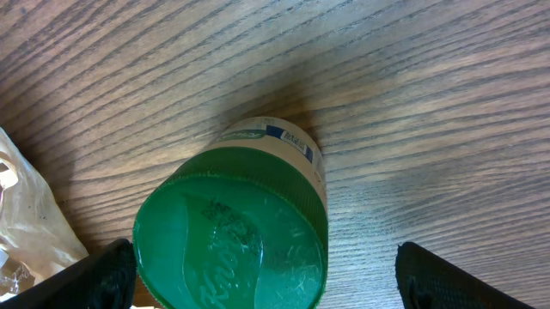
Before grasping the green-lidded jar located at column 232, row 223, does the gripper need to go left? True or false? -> True.
